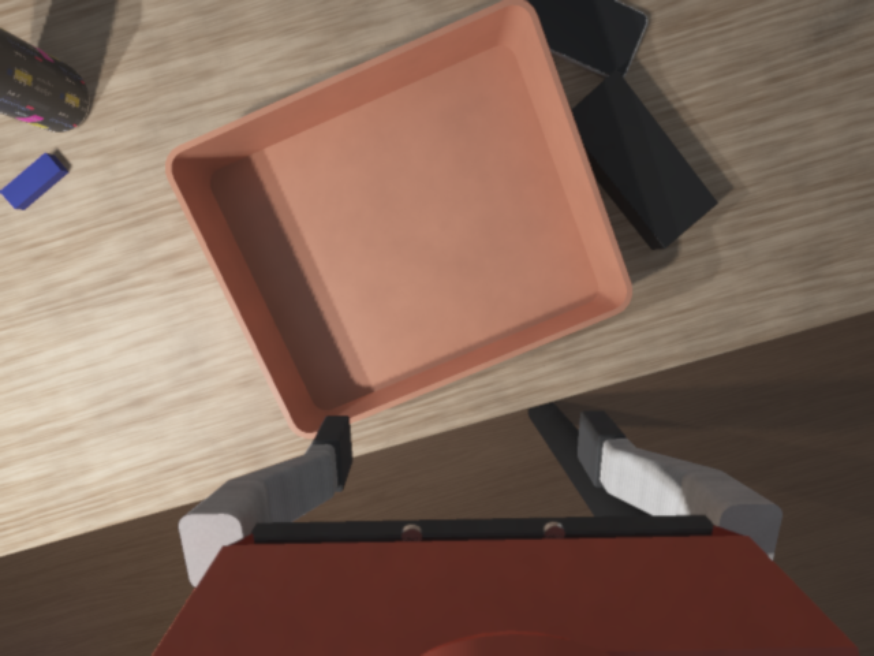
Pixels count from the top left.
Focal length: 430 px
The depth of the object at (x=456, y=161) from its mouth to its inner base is 7.3 centimetres.
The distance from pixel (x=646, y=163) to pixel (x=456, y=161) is 20.4 centimetres.
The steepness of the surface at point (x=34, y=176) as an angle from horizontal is 0 deg.
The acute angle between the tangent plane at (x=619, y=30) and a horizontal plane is 0 deg.
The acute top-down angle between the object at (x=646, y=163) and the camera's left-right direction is 48 deg.
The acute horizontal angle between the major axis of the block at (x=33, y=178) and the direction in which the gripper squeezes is 36 deg.
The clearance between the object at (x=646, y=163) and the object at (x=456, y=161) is 0.9 centimetres.
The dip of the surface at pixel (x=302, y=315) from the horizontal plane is 0 deg.
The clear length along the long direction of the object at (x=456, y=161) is 36.8 centimetres.
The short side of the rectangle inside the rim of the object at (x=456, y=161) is 30.2 centimetres.
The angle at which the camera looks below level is 82 deg.
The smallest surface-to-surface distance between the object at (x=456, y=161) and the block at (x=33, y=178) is 15.3 centimetres.
